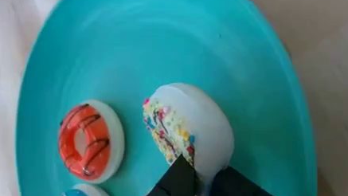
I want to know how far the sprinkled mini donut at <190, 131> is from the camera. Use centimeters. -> Approximately 9.3 centimeters.
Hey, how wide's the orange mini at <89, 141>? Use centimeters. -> My estimate is 4.0 centimeters.
